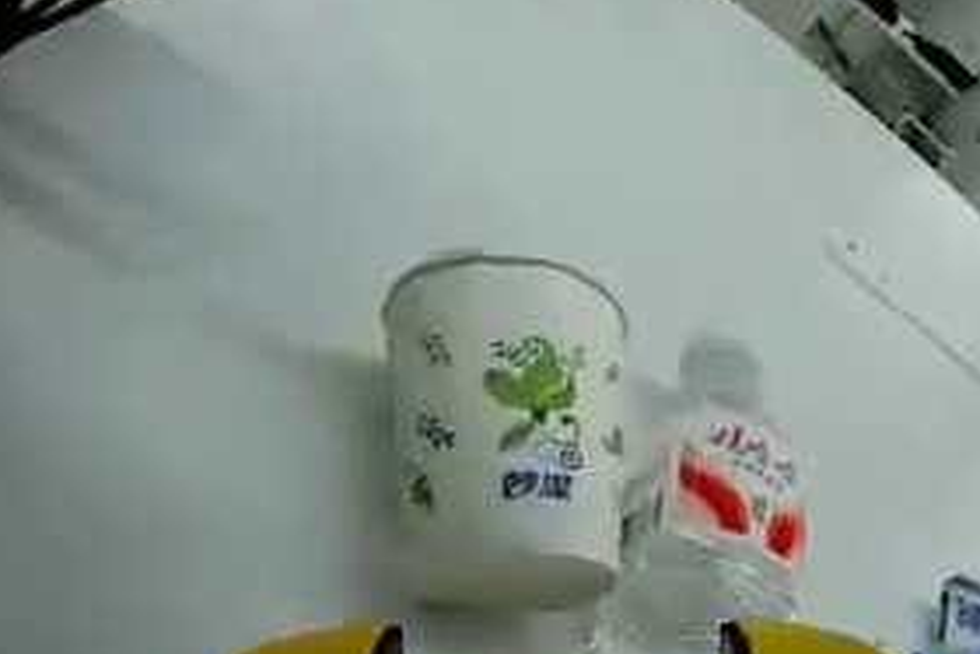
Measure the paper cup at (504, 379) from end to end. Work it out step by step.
Real size ≈ 9.0 cm
Edge pixels: (504, 257), (504, 606)
Apparent size = 606 - 257 = 349 px
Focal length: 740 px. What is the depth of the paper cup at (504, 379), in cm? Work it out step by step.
Depth = focal length × real size / apparent size = 740 × 9.0 / 349 = 19.1 cm
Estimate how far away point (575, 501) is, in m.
0.165
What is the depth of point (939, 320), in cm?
59.3
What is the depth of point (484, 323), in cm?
18.4
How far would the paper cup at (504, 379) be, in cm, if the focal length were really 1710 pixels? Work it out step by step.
Depth = focal length × real size / apparent size = 1710 × 9.0 / 349 = 44.1 cm
